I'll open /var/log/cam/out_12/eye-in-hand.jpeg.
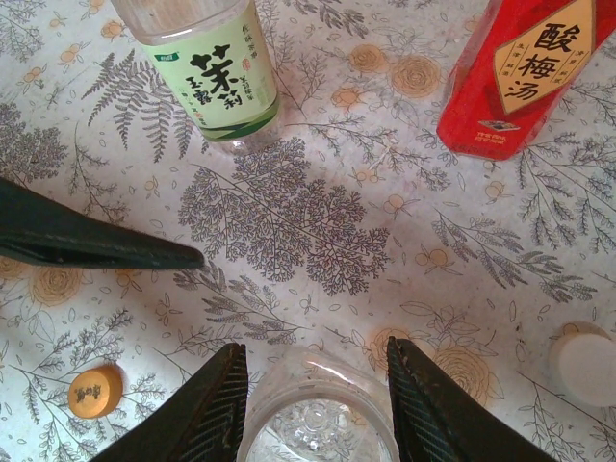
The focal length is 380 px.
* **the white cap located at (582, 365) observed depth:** 21.1 centimetres
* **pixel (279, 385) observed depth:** 22.9 centimetres
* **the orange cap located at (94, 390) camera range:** 23.2 centimetres
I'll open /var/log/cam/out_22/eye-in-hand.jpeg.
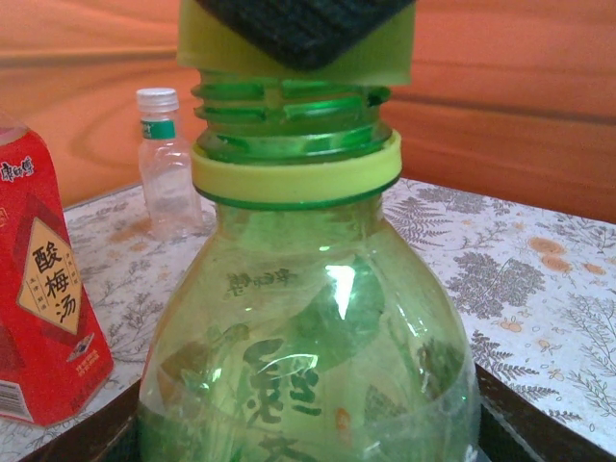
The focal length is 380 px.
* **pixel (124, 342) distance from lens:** 29.4 centimetres
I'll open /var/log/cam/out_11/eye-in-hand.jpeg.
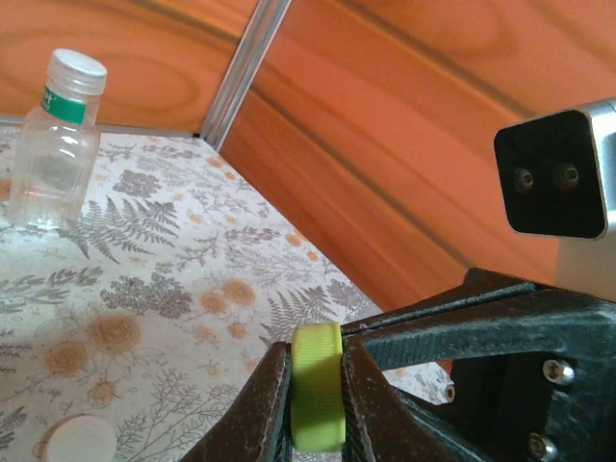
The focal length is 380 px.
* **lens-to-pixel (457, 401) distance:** 13.0 centimetres
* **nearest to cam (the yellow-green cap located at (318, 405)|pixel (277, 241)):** the yellow-green cap located at (318, 405)
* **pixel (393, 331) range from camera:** 10.4 centimetres
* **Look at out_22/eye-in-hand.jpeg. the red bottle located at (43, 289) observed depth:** 19.8 centimetres
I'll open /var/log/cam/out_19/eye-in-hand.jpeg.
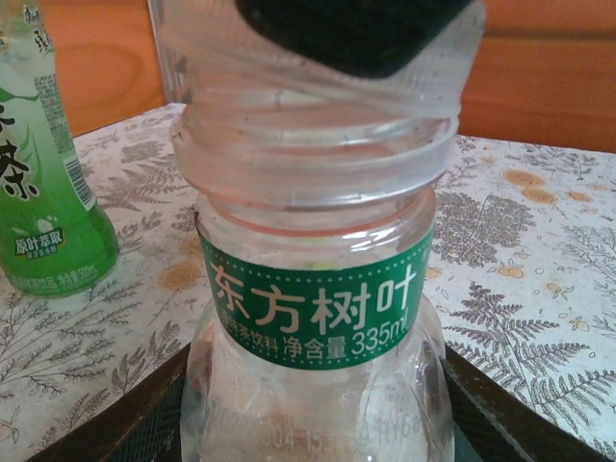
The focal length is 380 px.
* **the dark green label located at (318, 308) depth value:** 5.9 centimetres
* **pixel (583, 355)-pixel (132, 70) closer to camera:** pixel (583, 355)
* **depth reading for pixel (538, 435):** 5.3 centimetres
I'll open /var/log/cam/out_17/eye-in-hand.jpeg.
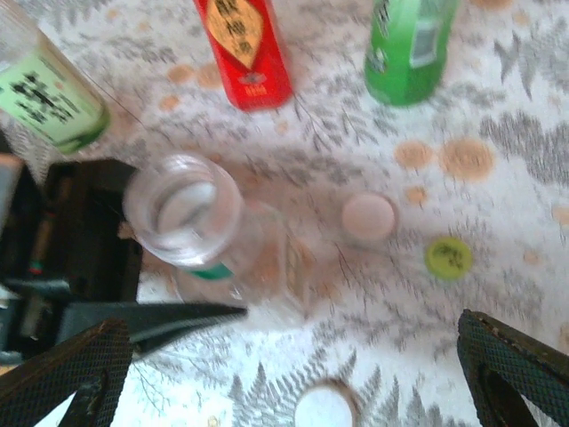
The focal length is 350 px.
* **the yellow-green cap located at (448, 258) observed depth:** 24.2 centimetres
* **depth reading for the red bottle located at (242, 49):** 26.4 centimetres
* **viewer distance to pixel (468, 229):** 25.8 centimetres
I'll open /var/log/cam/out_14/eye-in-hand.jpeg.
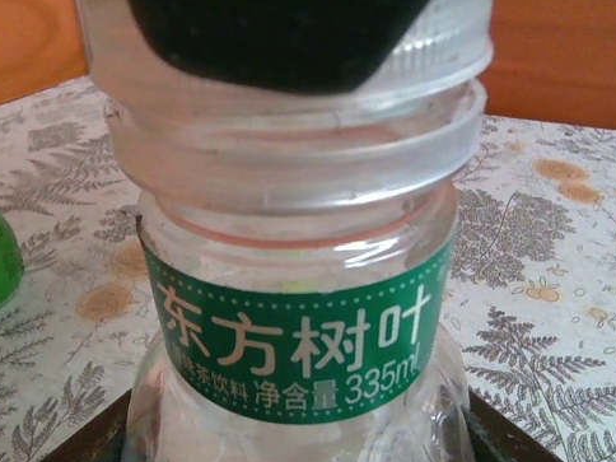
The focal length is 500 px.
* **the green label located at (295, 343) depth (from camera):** 6.1 centimetres
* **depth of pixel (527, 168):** 40.7 centimetres
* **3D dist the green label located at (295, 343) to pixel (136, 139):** 3.1 centimetres
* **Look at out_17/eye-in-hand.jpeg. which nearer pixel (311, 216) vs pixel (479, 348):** pixel (479, 348)
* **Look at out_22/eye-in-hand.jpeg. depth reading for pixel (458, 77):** 58.4 centimetres
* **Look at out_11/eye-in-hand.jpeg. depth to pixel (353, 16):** 58.7 centimetres
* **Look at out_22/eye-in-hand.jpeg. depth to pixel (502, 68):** 54.7 centimetres
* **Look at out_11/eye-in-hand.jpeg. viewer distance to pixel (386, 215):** 59.8 centimetres
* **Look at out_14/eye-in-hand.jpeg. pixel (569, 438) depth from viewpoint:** 19.0 centimetres
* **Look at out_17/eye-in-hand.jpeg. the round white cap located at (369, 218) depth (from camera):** 26.3 centimetres
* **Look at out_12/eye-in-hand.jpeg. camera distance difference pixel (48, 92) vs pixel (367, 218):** 5.8 centimetres
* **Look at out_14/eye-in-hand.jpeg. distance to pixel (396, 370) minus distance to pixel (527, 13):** -44.1 centimetres
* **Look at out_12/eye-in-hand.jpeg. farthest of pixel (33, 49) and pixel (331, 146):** pixel (33, 49)
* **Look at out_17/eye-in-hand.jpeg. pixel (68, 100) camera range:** 27.3 centimetres
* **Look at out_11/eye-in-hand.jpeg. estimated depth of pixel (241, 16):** 63.7 centimetres
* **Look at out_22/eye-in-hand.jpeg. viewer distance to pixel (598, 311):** 34.3 centimetres
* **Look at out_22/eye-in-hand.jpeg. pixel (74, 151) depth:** 53.8 centimetres
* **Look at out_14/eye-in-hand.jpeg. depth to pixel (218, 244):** 6.0 centimetres
